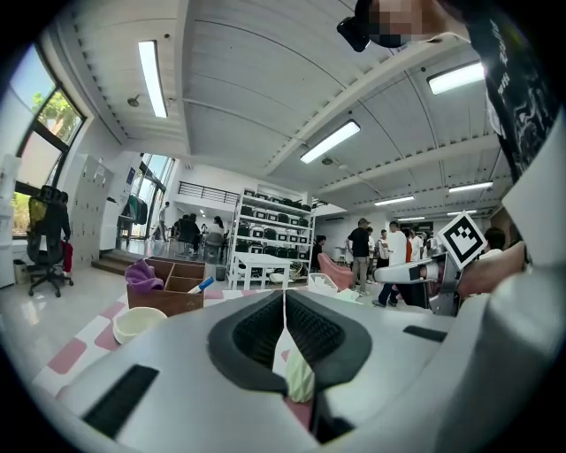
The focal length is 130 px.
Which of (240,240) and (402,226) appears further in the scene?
(402,226)

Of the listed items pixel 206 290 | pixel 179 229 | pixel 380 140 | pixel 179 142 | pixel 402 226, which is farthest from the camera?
pixel 402 226

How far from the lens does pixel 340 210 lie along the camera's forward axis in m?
4.97

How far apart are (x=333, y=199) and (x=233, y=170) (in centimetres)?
344.0

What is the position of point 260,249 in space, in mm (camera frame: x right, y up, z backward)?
(-491, -530, -2867)

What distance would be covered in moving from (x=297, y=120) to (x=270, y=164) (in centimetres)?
139.9

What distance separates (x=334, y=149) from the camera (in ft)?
7.60

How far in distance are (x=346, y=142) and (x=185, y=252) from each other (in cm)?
471.9

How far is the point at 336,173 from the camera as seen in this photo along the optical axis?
3216 millimetres

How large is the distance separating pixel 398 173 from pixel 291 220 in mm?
2979

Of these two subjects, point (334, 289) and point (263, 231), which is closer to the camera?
point (334, 289)

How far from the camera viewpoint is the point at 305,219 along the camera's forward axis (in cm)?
363.4

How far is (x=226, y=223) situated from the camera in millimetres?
5640

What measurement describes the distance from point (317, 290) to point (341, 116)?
228.0cm

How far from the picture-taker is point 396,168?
7.157 feet

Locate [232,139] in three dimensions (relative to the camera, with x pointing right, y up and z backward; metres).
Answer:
(-1.022, 1.747, -2.320)

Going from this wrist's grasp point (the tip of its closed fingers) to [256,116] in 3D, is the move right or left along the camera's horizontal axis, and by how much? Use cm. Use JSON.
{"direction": "left", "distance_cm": 43.6}

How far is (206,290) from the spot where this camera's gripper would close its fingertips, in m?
0.48

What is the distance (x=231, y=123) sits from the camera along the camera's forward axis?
1901 millimetres

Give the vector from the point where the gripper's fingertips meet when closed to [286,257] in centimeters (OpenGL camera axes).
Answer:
(9.3, -73.9, -311.4)

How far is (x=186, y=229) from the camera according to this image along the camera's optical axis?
290.2 centimetres

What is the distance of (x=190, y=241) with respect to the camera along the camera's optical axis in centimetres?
293.4

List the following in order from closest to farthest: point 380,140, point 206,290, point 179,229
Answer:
point 206,290
point 380,140
point 179,229

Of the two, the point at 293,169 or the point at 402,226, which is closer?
the point at 293,169

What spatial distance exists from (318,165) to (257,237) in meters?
2.20

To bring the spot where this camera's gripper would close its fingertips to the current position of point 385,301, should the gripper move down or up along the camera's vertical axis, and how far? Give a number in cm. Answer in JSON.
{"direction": "down", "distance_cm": 131.7}

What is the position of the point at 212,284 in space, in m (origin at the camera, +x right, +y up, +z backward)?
(-1.366, -1.145, -2.302)
